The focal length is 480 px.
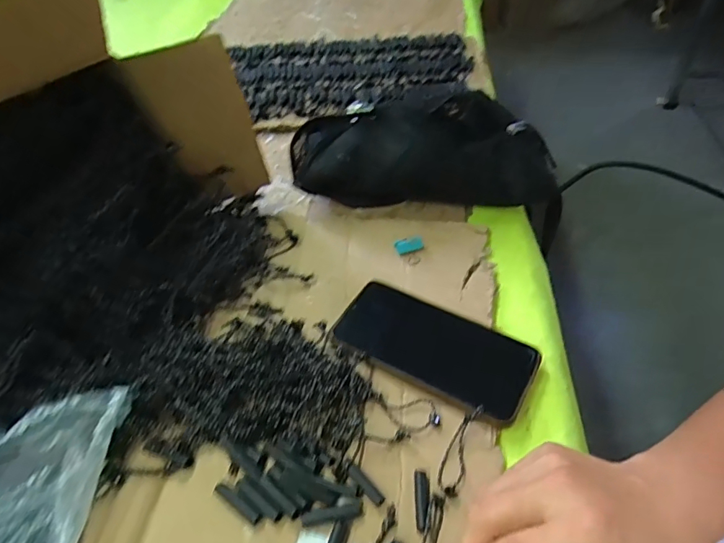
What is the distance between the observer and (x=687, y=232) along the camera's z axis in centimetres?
174.7

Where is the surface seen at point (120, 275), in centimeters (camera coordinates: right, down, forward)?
(-18.8, 0.3, 39.1)

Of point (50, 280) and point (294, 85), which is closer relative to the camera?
point (50, 280)

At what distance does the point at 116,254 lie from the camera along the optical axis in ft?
1.28

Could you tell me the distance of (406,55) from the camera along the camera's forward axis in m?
0.74

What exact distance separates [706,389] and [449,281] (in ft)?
3.80

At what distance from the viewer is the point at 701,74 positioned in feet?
6.64

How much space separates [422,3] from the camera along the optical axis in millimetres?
921

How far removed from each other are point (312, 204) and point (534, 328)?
0.27 meters

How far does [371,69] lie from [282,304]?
1.466ft

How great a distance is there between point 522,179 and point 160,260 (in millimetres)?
345

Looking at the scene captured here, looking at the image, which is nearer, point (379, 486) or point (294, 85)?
point (379, 486)

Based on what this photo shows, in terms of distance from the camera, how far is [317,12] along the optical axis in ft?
2.90

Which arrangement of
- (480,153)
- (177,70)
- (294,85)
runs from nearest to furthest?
(177,70), (480,153), (294,85)

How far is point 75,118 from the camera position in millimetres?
399

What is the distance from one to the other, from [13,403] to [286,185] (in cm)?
33.3

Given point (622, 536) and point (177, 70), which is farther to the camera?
point (177, 70)

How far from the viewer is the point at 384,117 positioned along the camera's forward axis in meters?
0.47

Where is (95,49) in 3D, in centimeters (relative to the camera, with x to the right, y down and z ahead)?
(-20.4, -17.1, 38.6)

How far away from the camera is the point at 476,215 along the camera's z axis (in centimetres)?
50.8

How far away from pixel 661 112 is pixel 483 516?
8.112 ft

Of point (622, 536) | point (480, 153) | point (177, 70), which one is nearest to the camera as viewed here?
point (622, 536)

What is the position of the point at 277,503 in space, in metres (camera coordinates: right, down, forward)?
(-0.054, 0.150, 0.314)
